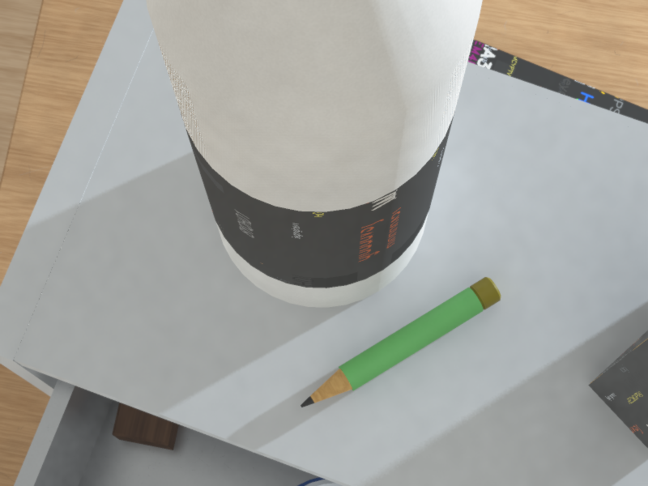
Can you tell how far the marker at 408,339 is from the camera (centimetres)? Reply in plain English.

From the viewpoint of this photo, the marker at 408,339 is 57.1 cm away.

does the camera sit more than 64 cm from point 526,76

Yes.

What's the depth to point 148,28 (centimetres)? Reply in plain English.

The camera is separated from point 148,28 by 61.4 cm.

